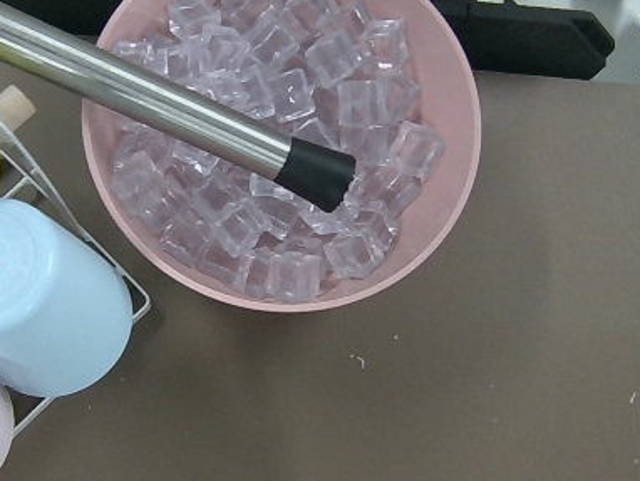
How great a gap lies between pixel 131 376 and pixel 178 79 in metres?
0.170

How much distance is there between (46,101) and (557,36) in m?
0.314

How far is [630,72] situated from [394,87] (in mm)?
298

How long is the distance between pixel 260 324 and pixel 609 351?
0.212m

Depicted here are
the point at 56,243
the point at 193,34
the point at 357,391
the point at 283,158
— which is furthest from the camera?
the point at 357,391

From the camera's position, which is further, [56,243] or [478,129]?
[478,129]

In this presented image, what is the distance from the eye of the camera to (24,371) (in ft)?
1.051

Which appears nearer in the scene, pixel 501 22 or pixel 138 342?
pixel 138 342

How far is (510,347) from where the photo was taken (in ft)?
1.568

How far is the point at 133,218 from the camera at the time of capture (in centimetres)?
39.6

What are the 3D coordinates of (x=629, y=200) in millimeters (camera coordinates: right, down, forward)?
(194, -25, 511)

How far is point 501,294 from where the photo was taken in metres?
0.485

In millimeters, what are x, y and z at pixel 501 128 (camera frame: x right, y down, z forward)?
(115, -71, 510)

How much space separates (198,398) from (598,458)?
0.782 feet

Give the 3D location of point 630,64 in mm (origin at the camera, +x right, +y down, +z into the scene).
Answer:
(247, -140, 652)

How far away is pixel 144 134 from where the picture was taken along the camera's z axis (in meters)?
0.411

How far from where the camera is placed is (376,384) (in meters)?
0.461

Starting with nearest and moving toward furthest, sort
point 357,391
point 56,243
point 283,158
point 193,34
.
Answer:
point 56,243 → point 283,158 → point 193,34 → point 357,391

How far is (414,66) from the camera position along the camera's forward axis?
0.442 metres

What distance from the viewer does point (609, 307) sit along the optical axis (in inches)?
19.40

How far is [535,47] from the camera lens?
50.3cm

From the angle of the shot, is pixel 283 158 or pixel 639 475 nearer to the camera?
pixel 283 158
